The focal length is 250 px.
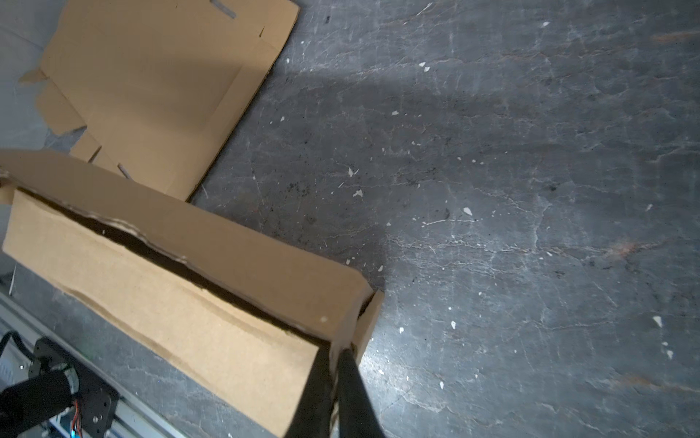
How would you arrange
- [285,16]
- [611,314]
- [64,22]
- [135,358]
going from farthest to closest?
[64,22] > [135,358] > [285,16] > [611,314]

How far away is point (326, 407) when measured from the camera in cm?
6.8

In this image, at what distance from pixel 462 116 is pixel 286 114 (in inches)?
7.86

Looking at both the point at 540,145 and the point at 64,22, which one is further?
the point at 64,22

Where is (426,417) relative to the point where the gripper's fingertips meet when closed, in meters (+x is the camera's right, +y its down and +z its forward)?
(0.093, 0.133, 0.149)

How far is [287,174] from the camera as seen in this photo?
30.3cm

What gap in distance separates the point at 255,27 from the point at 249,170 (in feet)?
0.59

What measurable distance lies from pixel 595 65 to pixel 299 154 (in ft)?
0.95

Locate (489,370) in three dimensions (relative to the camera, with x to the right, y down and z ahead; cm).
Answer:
(14.6, 13.2, 23.0)

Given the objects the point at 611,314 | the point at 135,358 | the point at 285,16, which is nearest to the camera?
the point at 611,314

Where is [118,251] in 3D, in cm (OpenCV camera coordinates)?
(-10.8, 1.5, 12.3)

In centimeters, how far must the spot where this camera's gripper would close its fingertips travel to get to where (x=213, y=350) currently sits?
5.3

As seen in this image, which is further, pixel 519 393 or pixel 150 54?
pixel 150 54

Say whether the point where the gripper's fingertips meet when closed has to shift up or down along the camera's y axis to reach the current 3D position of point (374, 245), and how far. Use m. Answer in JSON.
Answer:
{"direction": "up", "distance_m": 0.024}

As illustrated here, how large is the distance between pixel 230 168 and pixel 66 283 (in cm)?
20.4

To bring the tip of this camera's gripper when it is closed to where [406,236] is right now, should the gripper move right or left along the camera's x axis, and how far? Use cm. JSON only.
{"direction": "right", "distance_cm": 7.7}

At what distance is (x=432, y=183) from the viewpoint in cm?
25.3

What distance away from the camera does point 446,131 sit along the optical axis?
0.824ft

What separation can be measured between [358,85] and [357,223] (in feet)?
0.48

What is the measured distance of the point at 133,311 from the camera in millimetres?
127

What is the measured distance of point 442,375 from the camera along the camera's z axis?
0.24 metres

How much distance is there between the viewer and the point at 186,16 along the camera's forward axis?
363 millimetres

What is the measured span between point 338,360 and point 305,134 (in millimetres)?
258

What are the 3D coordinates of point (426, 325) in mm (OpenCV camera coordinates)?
(94, 100, 248)

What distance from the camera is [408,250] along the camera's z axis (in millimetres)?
257

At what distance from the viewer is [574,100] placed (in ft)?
0.72
